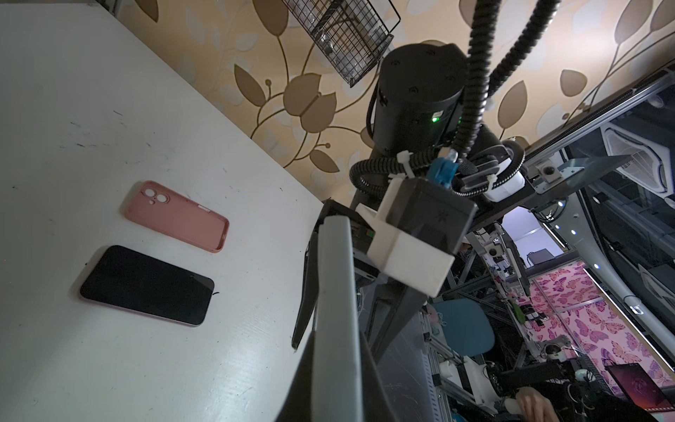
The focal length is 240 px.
| the empty pink case width estimate | 78 mm |
| camera-to-empty pink case distance | 410 mm |
